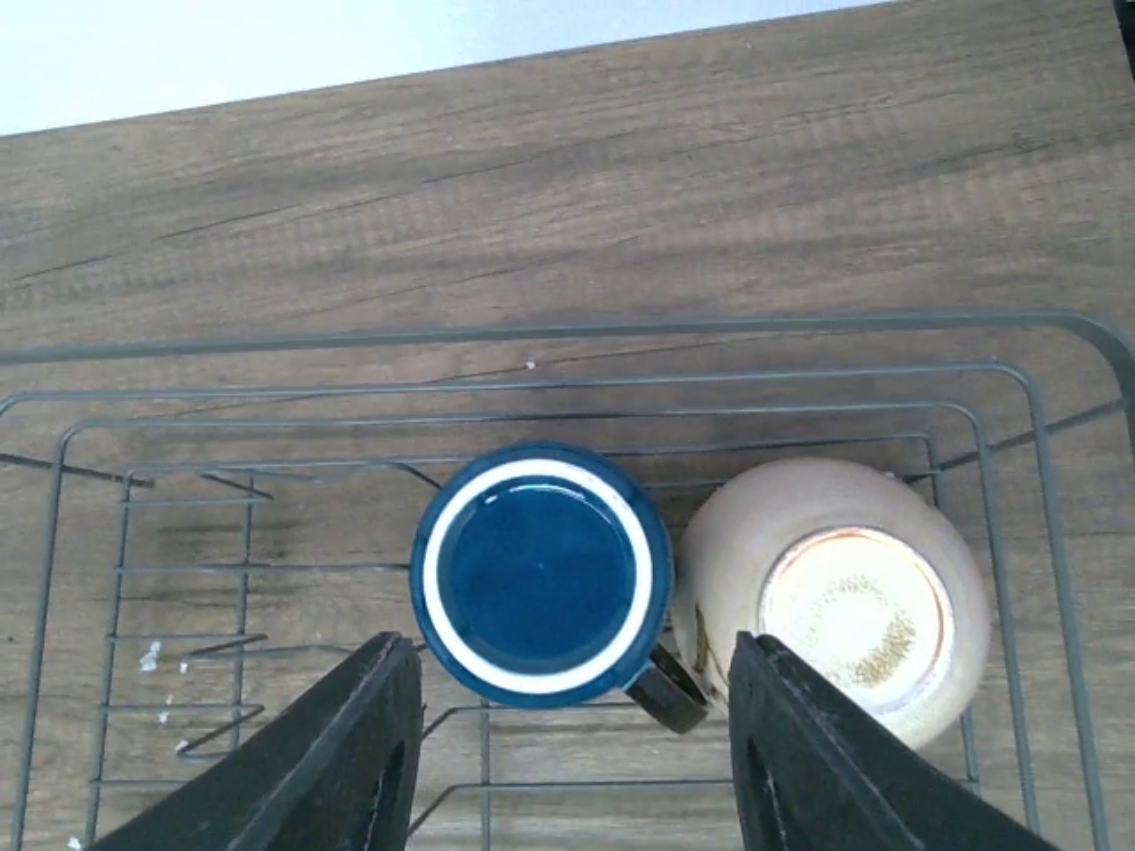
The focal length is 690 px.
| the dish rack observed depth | 33 centimetres |
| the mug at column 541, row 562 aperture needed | 8 centimetres |
